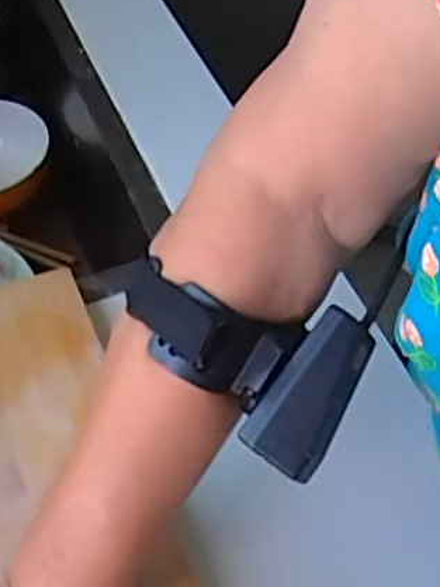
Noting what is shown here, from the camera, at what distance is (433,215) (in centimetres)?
30.7

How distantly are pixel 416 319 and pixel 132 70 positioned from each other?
0.85m

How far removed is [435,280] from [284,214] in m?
0.08

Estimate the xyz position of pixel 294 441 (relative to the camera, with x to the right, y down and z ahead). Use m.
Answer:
(0.031, 0.060, 0.340)

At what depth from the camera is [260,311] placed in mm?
343

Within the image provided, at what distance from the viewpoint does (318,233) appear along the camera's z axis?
1.126 ft

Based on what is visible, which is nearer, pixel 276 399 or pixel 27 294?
pixel 276 399

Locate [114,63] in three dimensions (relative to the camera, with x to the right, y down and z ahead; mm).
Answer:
(-142, -308, 1054)

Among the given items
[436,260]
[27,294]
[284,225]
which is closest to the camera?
[436,260]

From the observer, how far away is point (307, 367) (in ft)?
1.11

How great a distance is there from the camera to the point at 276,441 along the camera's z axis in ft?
1.11

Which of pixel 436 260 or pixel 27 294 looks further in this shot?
pixel 27 294

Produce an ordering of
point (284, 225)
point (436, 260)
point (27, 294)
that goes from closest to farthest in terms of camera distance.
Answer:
point (436, 260)
point (284, 225)
point (27, 294)

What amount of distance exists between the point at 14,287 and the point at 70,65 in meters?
0.50

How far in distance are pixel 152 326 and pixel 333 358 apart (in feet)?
0.26

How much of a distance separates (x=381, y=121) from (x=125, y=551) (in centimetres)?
20.9

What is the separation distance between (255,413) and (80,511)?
86 millimetres

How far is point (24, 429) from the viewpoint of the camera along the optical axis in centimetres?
46.5

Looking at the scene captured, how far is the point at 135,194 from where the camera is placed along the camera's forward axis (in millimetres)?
610

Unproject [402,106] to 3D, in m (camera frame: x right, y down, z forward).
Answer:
(0.066, -0.067, 0.281)

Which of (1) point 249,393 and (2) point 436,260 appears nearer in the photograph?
(2) point 436,260

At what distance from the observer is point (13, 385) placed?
0.48 meters

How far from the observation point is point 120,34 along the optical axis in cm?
102.6
